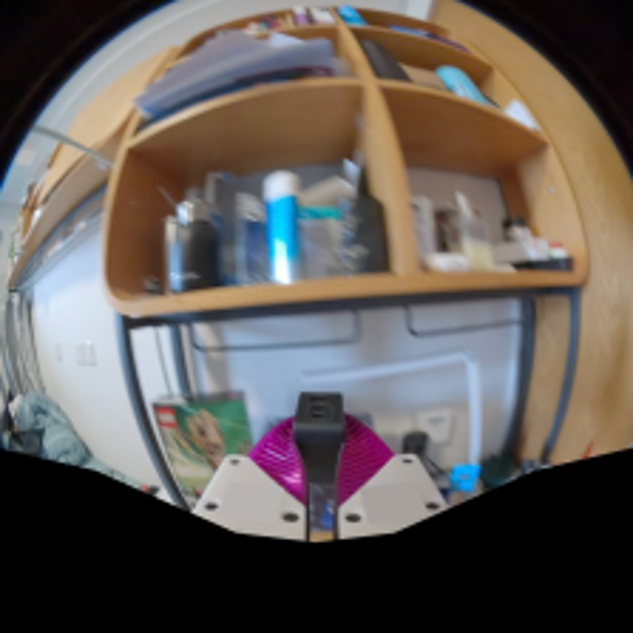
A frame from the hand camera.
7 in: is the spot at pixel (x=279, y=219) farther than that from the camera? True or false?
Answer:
True.
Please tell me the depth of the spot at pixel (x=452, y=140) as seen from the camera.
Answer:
Roughly 34.2 cm.
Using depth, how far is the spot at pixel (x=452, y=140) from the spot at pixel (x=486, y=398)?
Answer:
Roughly 62.8 cm.
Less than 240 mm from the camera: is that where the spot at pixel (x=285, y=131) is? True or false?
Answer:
False.
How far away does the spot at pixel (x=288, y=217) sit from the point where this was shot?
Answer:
Roughly 26.9 cm.
